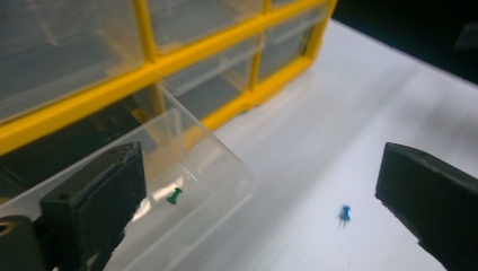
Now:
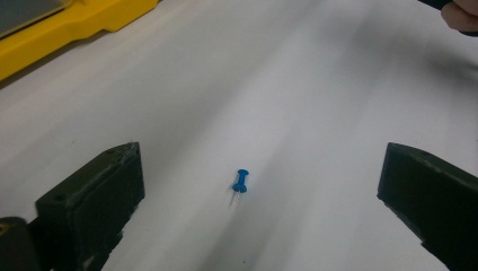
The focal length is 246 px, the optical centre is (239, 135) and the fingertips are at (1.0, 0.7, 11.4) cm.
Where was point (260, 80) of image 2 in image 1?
[355, 146]
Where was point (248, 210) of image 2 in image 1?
[351, 232]
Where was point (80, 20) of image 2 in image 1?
[249, 102]
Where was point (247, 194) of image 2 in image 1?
[350, 221]
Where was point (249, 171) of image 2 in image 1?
[351, 205]
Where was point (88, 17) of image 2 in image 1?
[253, 100]
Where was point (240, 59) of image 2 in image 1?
[340, 130]
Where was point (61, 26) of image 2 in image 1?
[240, 105]
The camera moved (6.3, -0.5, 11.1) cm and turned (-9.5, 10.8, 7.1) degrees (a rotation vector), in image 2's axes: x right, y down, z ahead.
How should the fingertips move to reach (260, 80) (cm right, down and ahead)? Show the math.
Match in image 1: (355, 146)
Lens distortion: small
With the camera's turn undone = (355, 146) rotated by (9.5, -10.8, -7.1) degrees = (301, 95)
Disparity in x = 301 - 260 = 41 px
Pixels from centre = 301 - 239 = 62 px
Depth = (focal length * move right - pixels from centre * move ahead) / disparity = (246 * 6.3 - 62 * 11.1) / 41 = (1549.8 - 688.2) / 41 = 861.6 / 41 = 21.0 cm
Right of the camera = (x - centre x) * depth / focal length = (260 - 239) * 21.0 / 246 = 1.8 cm
Down from the camera = (y - centre y) * depth / focal length = (80 - 135) * 21.0 / 246 = -4.7 cm
Offset = (right, down, depth) - fingertips = (1.8, -4.7, 21.0) - (1.0, 0.7, 11.4) = (0.8, -5.4, 9.6) cm
Would the fingertips close on that exact spot? no
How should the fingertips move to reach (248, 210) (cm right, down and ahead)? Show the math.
Match in image 1: (351, 232)
Lens distortion: small
With the camera's turn undone = (351, 232) rotated by (9.5, -10.8, -7.1) degrees = (303, 173)
Disparity in x = 303 - 248 = 55 px
Pixels from centre = 303 - 239 = 64 px
Depth = (focal length * move right - pixels from centre * move ahead) / disparity = (246 * 6.3 - 64 * 11.1) / 55 = (1549.8 - 710.4) / 55 = 839.4 / 55 = 15.3 cm
Right of the camera = (x - centre x) * depth / focal length = (248 - 239) * 15.3 / 246 = 0.6 cm
Down from the camera = (y - centre y) * depth / focal length = (210 - 135) * 15.3 / 246 = 4.7 cm
Offset = (right, down, depth) - fingertips = (0.6, 4.7, 15.3) - (1.0, 0.7, 11.4) = (-0.4, 4.0, 3.9) cm
Would the fingertips close on that exact spot? no
